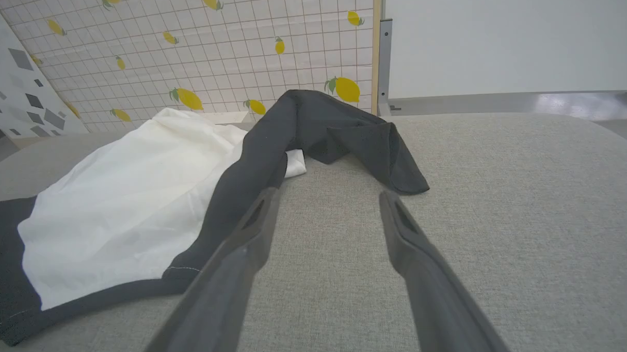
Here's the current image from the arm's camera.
What is the depth value of the spot at (534,98) in mm? No need to be exact. Reply in plain English.
Its depth is about 884 millimeters.

the depth at the spot at (386,344) in mm? No need to be exact. Reply in plain English.
Depth: 158 millimeters.

How much distance separates the camera from the spot at (209,46) in mm? No need to be exact. Reply in plain English.
Approximately 758 millimeters.

